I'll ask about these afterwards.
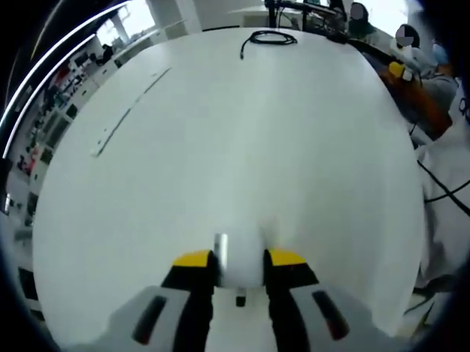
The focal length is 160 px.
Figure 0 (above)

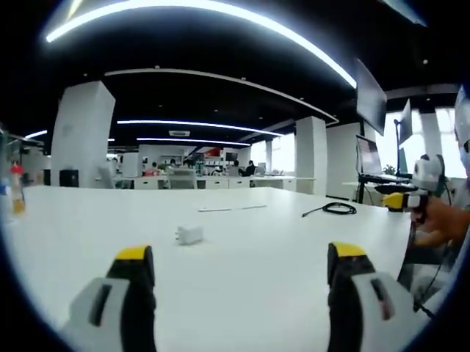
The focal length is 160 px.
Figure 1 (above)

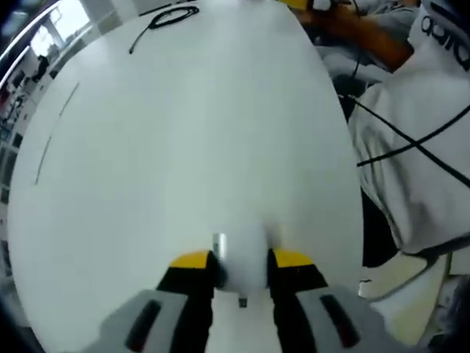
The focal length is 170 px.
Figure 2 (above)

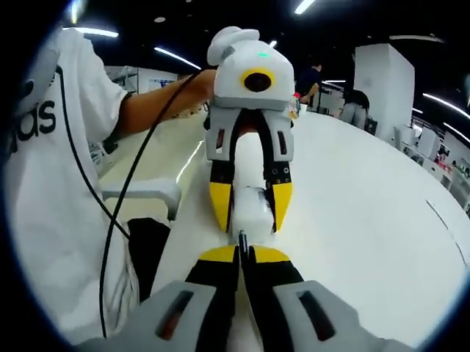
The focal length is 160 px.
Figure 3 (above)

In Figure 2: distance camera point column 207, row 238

Around 0.136 m.

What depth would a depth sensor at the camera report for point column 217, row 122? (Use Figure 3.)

0.145 m.

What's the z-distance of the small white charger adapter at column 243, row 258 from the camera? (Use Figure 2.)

Roughly 0.092 m from the viewpoint.

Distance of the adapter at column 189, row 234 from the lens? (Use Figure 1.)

About 0.294 m from the camera.

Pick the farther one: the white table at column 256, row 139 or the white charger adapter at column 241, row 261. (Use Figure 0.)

Looks like the white table.

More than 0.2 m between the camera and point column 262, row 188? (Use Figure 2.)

Nope.

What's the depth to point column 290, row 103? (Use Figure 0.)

Around 0.208 m.

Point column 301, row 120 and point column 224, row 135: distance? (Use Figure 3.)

0.880 m

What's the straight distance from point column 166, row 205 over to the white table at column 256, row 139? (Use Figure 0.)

I'd say 0.131 m.

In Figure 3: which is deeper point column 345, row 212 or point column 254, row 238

The farther one is point column 345, row 212.

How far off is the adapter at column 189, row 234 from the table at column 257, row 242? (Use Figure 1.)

Approximately 0.147 m.

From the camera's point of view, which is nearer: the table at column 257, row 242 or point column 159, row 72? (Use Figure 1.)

The closer one is the table at column 257, row 242.

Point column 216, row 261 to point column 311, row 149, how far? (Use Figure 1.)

My estimate is 4.766 m.

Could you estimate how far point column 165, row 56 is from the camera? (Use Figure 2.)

About 0.228 m.

